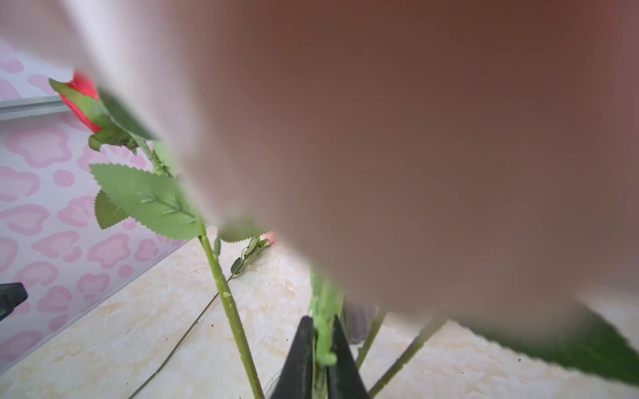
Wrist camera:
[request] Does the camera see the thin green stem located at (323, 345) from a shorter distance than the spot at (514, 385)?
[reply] Yes.
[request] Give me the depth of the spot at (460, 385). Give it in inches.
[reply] 12.4 in.
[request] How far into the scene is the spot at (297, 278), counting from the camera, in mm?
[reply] 512 mm.
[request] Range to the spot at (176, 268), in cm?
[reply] 58.4 cm.
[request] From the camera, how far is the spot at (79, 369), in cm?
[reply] 38.9 cm.
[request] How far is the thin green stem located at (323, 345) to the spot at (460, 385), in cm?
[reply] 37.1 cm.
